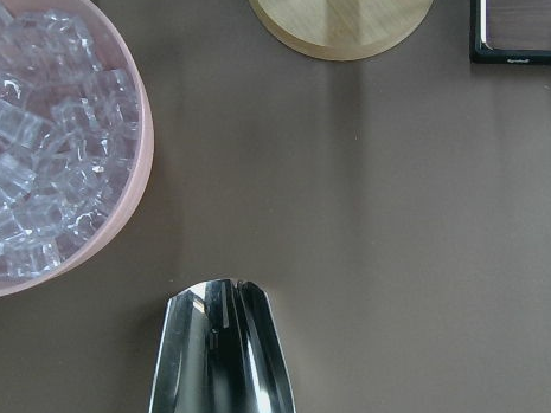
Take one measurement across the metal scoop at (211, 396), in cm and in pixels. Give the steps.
Actual size: about 9.5 cm
Edges: (151, 389), (294, 407)
Size in the image = sqrt((294 - 151)^2 + (407 - 389)^2) = 144 px
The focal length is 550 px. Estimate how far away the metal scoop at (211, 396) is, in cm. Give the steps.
Distance from the camera = focal length * actual size / size in the image = 550 * 9.5 / 144 = 36.3 cm
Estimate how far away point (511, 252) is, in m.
0.402
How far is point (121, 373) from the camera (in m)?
0.396
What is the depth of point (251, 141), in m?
0.411
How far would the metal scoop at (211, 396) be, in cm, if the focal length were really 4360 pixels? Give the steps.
Distance from the camera = focal length * actual size / size in the image = 4360 * 9.5 / 144 = 287.6 cm
